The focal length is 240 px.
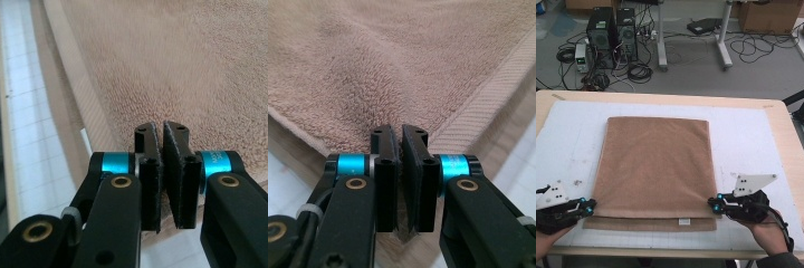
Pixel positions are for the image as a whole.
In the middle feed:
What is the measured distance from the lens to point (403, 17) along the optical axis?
24.3 cm

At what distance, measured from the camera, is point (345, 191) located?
67 mm

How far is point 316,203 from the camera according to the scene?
0.221 ft

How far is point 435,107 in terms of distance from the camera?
0.564 feet

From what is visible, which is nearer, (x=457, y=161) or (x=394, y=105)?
(x=457, y=161)

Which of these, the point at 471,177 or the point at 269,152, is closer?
the point at 471,177

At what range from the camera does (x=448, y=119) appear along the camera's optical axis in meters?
0.17

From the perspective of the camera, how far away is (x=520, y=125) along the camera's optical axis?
20.5 cm

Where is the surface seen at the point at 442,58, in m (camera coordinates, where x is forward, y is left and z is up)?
(0.208, -0.033, 0.063)

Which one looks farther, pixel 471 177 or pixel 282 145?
pixel 282 145

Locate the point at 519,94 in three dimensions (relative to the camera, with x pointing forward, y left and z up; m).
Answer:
(0.227, -0.103, 0.035)

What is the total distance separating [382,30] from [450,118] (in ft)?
0.38

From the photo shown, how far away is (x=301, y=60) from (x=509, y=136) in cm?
17.3

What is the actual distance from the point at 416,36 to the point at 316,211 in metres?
0.20

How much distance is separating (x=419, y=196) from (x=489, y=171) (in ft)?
0.35

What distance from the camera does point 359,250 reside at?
48 millimetres

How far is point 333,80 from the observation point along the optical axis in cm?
17.5

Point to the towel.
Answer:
(371, 50)
